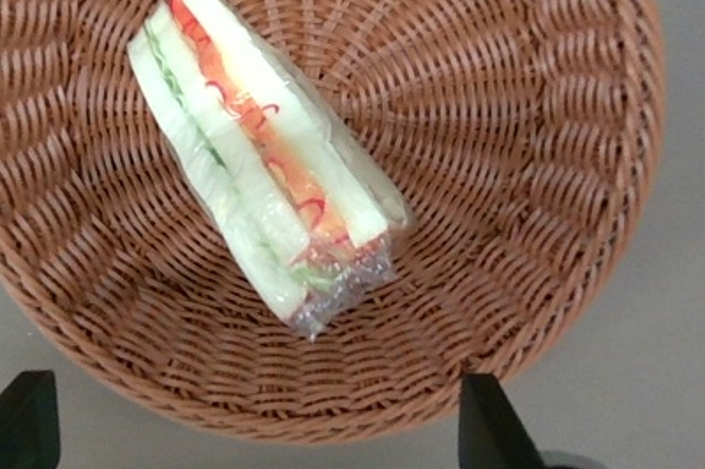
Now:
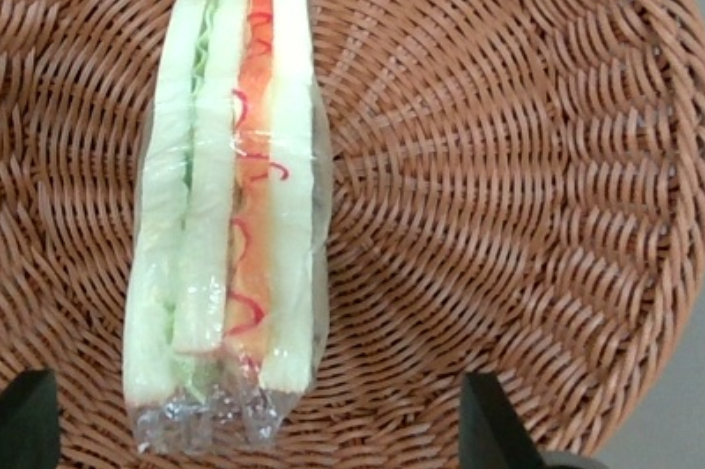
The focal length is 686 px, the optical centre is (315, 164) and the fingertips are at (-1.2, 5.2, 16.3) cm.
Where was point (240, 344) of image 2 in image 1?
[323, 230]
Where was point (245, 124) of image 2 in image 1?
[228, 98]
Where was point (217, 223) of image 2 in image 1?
[252, 168]
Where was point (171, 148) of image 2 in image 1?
[194, 151]
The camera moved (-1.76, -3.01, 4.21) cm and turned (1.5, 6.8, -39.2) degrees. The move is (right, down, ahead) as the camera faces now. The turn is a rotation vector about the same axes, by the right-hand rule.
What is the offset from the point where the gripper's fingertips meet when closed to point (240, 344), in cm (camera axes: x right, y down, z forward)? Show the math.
In image 1: (323, 230)
Lens distortion: small
Without the rotation = (323, 230) rotated by (-1.5, -6.8, 39.2) degrees = (197, 211)
Disparity in y = 211 - 344 = -133 px
Pixels from centre = 211 - 164 = 47 px
Depth = (focal length · move down - pixels from centre · move ahead) / disparity = (686 · (-3.01) - 47 · 4.21) / (-133) = (-2064.86 - 197.87) / (-133) = -2262.73 / (-133) = 17.0 cm
Right of the camera = (x - centre x) · depth / focal length = (240 - 315) · 17.0 / 686 = -1.9 cm
Down from the camera = (y - centre y) · depth / focal length = (344 - 164) · 17.0 / 686 = 4.5 cm
From the fingertips = (right, down, depth) - fingertips = (-1.9, 4.5, 17.0) - (-1.2, 5.2, 16.3) = (-0.7, -0.7, 0.7) cm
Would closing now pinch that exact spot? maybe
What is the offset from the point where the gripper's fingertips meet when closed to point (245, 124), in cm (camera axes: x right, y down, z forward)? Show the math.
In image 1: (228, 98)
Lens distortion: small
Without the rotation = (228, 98) rotated by (-1.5, -6.8, 39.2) degrees = (207, 46)
Disparity in y = 46 - 124 = -78 px
Pixels from centre = 46 - 164 = -118 px
Depth = (focal length · move down - pixels from centre · move ahead) / disparity = (686 · (-3.01) - (-118) · 4.21) / (-78) = (-2064.86 - (-496.78)) / (-78) = -1568.08 / (-78) = 20.1 cm
Right of the camera = (x - centre x) · depth / focal length = (245 - 315) · 20.1 / 686 = -2.1 cm
Down from the camera = (y - centre y) · depth / focal length = (124 - 164) · 20.1 / 686 = -1.2 cm
From the fingertips = (right, down, depth) - fingertips = (-2.1, -1.2, 20.1) - (-1.2, 5.2, 16.3) = (-0.9, -6.4, 3.8) cm
Would closing now pinch that exact spot? no
